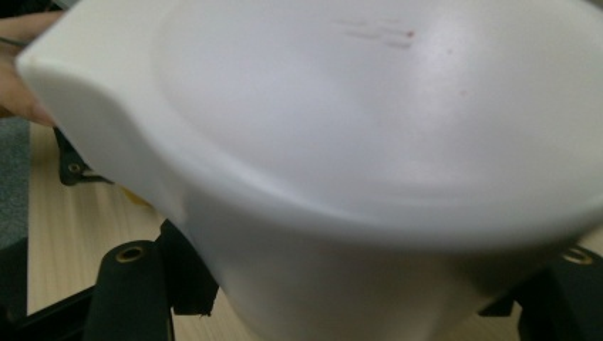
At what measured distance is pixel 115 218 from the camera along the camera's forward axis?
0.760ft

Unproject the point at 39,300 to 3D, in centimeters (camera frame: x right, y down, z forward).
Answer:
(-16.6, 8.3, 19.4)

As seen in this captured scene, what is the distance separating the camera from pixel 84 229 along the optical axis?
226mm

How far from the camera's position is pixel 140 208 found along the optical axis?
23.7 centimetres

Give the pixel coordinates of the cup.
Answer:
(342, 142)

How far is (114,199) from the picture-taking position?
0.794 feet

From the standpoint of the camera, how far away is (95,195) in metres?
0.245

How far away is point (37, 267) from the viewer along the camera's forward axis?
0.208 meters

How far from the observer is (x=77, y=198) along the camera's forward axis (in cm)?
24.4

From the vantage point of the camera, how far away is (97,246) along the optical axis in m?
0.217
